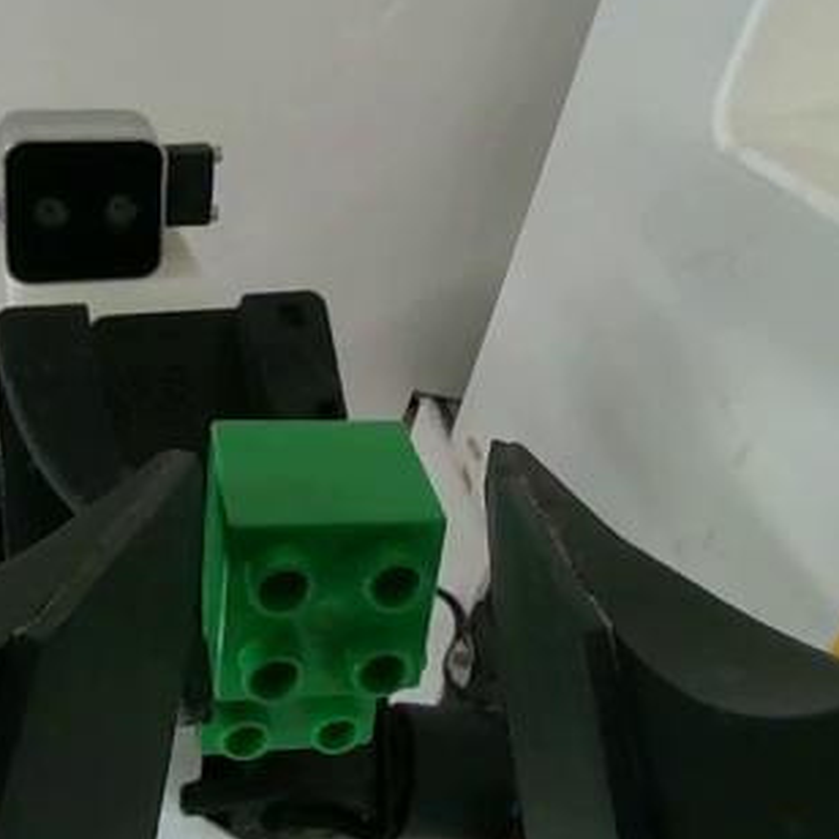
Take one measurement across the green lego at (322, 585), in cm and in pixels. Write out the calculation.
Physical size ≈ 5.5 cm
Edge pixels: (322, 423), (322, 750)
Apparent size = 750 - 423 = 327 px
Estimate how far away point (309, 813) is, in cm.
43.3
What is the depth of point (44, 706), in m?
0.076
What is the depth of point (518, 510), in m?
0.114
